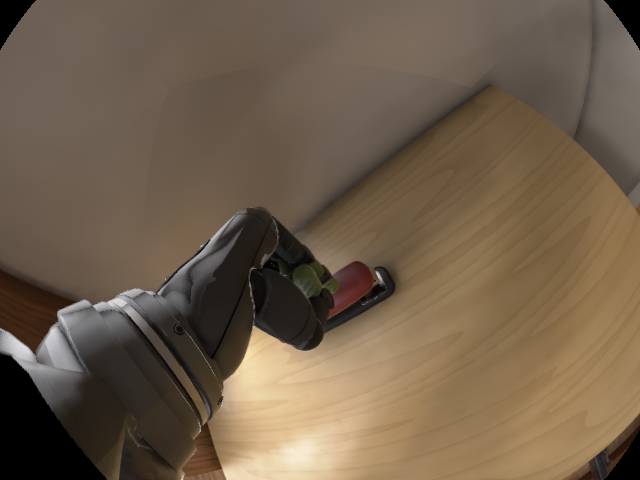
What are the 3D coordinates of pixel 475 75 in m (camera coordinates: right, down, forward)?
(0.222, -0.235, 0.203)

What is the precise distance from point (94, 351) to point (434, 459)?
27.8cm

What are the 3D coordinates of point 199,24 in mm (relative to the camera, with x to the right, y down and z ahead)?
(-98, -175, 102)

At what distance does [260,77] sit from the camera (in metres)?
0.161

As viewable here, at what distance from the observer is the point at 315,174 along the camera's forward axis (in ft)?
0.898

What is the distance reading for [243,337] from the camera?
0.078 metres

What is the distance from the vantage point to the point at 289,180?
0.268 meters

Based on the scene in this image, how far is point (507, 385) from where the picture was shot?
0.123 metres

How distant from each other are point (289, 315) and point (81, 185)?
0.283m

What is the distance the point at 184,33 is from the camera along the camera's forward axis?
10.2cm

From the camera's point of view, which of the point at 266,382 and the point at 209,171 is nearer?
the point at 209,171

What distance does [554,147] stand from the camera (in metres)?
0.145

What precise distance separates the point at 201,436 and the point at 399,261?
54.3 centimetres

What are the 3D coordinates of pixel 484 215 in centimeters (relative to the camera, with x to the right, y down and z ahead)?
(17.4, -2.6, 19.2)

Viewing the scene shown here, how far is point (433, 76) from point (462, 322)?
0.282 meters

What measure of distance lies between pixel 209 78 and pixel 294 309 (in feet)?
0.653

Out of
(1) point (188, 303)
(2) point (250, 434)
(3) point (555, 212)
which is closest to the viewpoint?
(1) point (188, 303)

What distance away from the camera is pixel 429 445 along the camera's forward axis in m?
0.139

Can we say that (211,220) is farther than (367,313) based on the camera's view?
Yes

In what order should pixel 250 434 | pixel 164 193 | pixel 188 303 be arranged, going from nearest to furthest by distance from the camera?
pixel 188 303
pixel 164 193
pixel 250 434

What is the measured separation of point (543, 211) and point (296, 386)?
0.361 m

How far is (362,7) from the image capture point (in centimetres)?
12.5

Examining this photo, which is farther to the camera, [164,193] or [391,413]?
[164,193]
